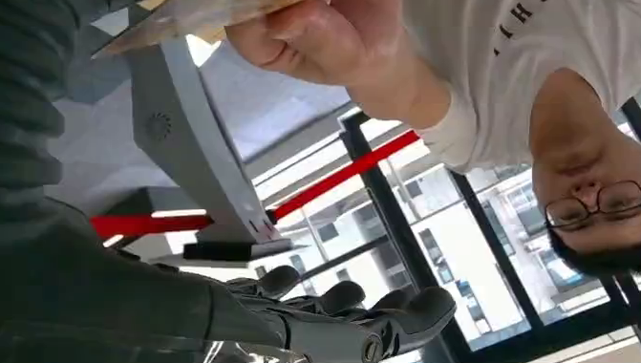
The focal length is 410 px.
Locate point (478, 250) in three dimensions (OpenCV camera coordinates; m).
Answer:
(1.307, 0.575, 3.336)

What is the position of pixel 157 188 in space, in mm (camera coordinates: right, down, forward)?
(-1297, 60, 3356)

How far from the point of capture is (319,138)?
3391 millimetres

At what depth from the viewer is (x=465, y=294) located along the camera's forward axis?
3.34 m

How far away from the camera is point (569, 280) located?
122.26 inches

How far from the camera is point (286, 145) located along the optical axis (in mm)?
3492

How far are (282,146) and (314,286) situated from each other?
1.30 m

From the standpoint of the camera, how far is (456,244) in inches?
133.42

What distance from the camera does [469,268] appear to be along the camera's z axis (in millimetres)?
3347

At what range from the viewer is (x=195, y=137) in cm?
127.3

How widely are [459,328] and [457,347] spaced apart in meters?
0.15

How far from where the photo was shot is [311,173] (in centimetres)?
387.2

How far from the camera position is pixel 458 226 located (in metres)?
3.39

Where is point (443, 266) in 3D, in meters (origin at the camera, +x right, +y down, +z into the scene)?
(1.040, 0.714, 3.409)
